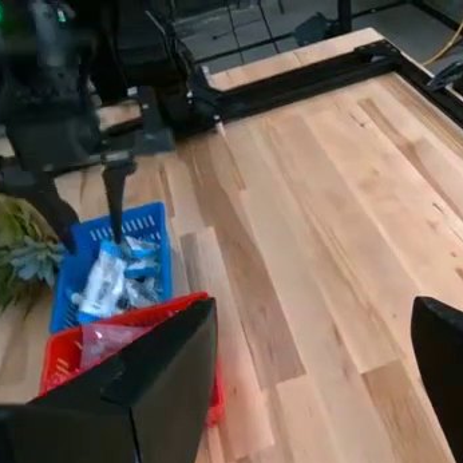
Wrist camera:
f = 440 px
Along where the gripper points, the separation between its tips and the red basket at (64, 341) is 9.4 inches.
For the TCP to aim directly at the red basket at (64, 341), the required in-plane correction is 8.2 inches left and 6.6 inches down.
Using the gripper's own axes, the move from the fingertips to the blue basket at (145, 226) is 6.7 inches left, 4.3 inches down and 15.4 inches forward.
